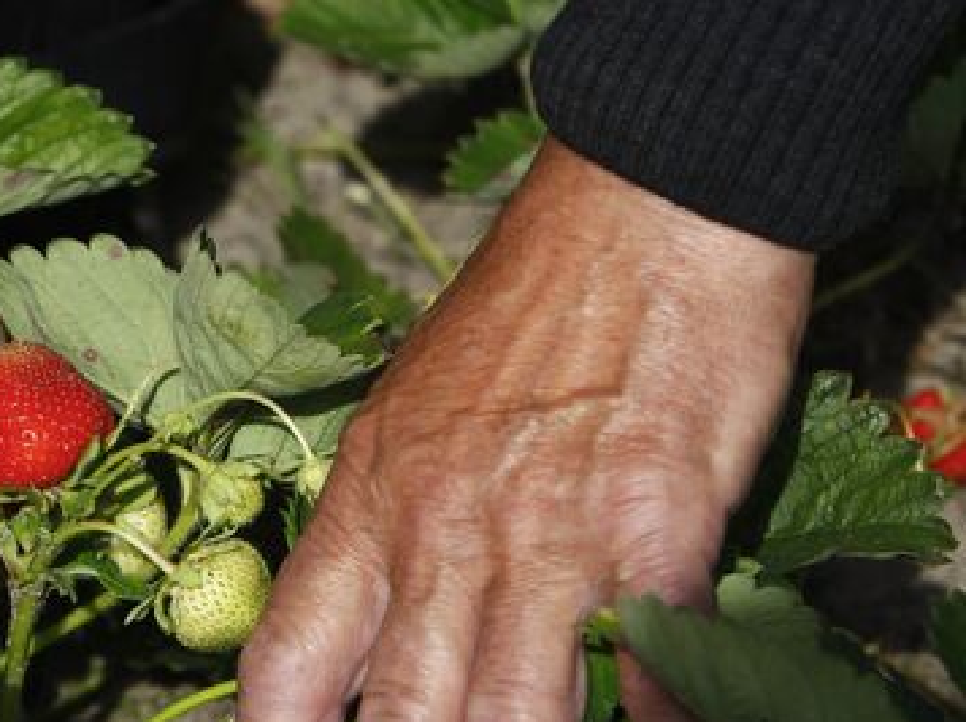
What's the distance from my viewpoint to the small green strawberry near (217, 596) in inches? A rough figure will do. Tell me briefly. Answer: It's about 27 in away.
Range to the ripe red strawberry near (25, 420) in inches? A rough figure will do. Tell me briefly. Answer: Maybe 27 in.
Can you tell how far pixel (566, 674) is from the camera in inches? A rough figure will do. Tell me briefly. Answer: I'd say 25 in.
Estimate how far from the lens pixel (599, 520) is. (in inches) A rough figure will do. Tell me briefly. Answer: That's 26 in.
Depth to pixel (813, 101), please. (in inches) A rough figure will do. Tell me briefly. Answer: That's 27 in.
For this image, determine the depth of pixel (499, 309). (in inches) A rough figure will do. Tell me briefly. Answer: Estimated at 27 in.
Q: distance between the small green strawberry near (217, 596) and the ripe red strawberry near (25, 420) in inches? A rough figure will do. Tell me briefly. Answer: They're about 2 in apart.
